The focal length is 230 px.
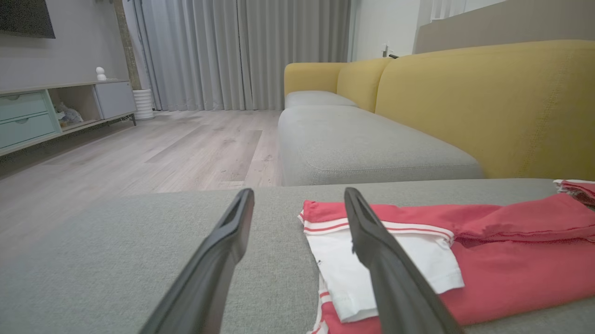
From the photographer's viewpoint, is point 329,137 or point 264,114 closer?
point 329,137

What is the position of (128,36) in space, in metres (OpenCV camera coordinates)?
(-1.985, -1.646, 2.557)

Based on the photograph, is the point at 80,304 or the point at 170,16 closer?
the point at 80,304

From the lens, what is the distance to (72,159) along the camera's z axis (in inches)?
61.62

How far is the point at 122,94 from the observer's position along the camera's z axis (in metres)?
2.303

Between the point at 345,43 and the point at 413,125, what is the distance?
9.041 ft

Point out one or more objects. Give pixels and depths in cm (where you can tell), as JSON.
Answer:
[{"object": "low cabinet", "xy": [107, 97], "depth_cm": 210.2}, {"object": "wall", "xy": [79, 46], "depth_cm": 210.7}, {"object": "yellow sofa", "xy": [488, 107], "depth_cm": 68.4}, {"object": "dark screen", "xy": [23, 16]}, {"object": "pale wooden floor", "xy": [162, 152], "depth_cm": 171.5}]

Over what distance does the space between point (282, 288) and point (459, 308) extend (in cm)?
14.8

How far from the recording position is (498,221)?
25.0 cm

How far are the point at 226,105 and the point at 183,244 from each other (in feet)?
11.906

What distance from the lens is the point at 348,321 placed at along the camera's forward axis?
0.545ft

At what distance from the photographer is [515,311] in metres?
0.178

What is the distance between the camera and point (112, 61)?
255.2 centimetres

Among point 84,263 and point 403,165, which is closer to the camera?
point 84,263

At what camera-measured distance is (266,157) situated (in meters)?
1.635

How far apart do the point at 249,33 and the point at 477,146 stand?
335.2 cm

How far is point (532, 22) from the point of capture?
2.627 ft

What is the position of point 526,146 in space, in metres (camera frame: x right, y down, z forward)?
(0.619, -0.081, 0.585)
